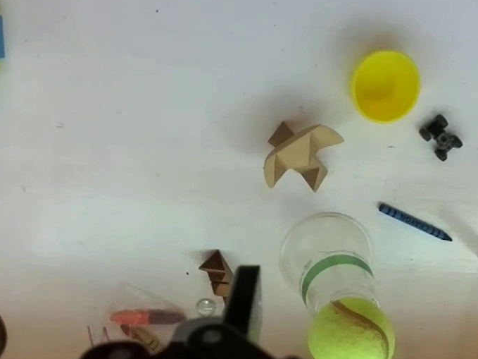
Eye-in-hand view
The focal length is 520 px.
**Do you think the yellow cup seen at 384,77 is too wide for the gripper fingers if they open to 0.04 meters?**
yes

**If the blue crayon seen at 388,209 had to go to where the tennis ball seen at 350,331 is, what would the move be in the camera's left/right, up/down and forward/back directions? No need to be exact.**
0.05 meters to the left, then 0.09 meters down, then 0.14 meters back

**So if the yellow cup seen at 384,77 were to go to where the blue crayon seen at 388,209 is, what's that move in the camera's left/right, up/down and forward/back? No need to be exact.**
0.01 meters to the right, then 0.11 meters down, then 0.05 meters forward

